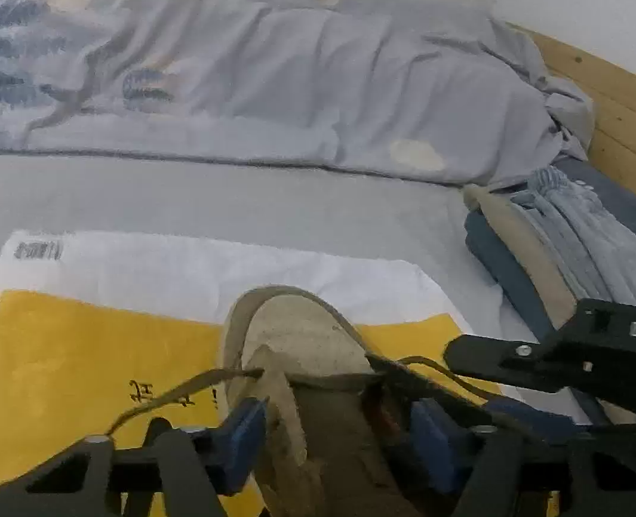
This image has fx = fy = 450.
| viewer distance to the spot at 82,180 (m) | 0.397 |
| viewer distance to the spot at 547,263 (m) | 0.434 |
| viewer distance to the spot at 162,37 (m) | 0.648 |
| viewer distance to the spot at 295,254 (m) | 0.361 |
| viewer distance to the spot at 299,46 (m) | 0.759 |
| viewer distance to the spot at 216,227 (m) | 0.403 |
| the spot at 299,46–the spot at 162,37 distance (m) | 0.249 |
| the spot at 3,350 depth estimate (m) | 0.188 |
